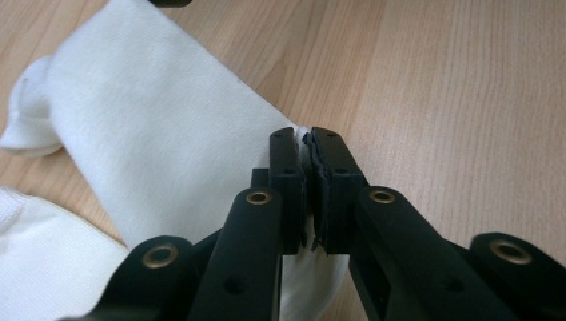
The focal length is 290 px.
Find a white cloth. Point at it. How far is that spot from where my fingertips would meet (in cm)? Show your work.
Where the fingertips would meet: pixel (309, 177), depth ~ 11.2 cm
White cloth: pixel (162, 125), depth ~ 8.5 cm
Ahead = object depth - fingertip depth = 8.5 - 11.2 = -2.7 cm
Right of the fingertips ~ -4.6 cm
Down from the fingertips ~ -1.7 cm
Total distance = sqrt(ahead**2 + right**2 + down**2) = sqrt((-2.7)**2 + (-4.6)**2 + (-1.7)**2) = 5.6 cm
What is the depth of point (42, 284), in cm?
10.1
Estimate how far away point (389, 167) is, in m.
0.111
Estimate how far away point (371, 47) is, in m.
0.133
